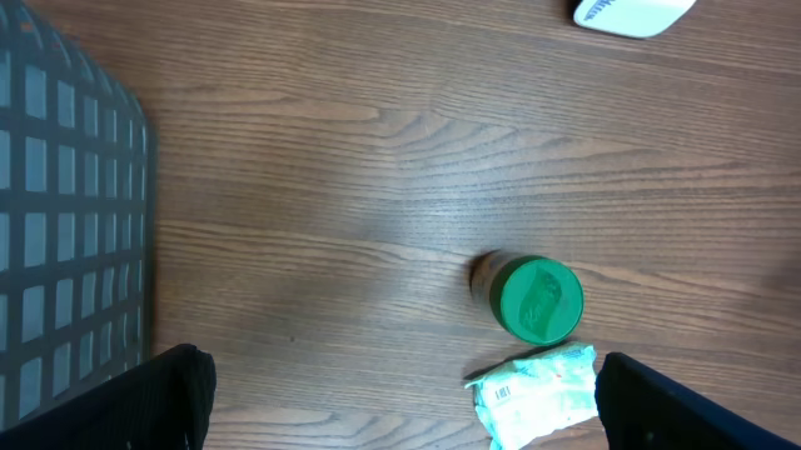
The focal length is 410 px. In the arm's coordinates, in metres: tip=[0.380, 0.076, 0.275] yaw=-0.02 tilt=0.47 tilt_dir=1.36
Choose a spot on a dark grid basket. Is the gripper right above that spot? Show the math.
Dark grid basket: pixel (76, 131)
Where the gripper would land: (371, 263)
Gap right in the image ≈ -0.170 m
Gap up in the image ≈ 0.086 m
Image right, in the arm's axes = (cos(yaw), sin(yaw)) = (cos(-0.02), sin(-0.02)) = (1.000, -0.020)
Image up, in the arm's axes = (-sin(yaw), cos(yaw)) = (0.020, 1.000)
Move = gap right × image right + gap up × image up = -0.170 × (1.000, -0.020) + 0.086 × (0.020, 1.000) = (-0.168, 0.089) m
New position = tip + move = (0.380, 0.076) + (-0.168, 0.089) = (0.212, 0.165) m
Distance to move = √((-0.168)² + 0.089²) = 0.190 m
Lined up (within 0.02 m)? 0.190 ≥ 0.02, so no
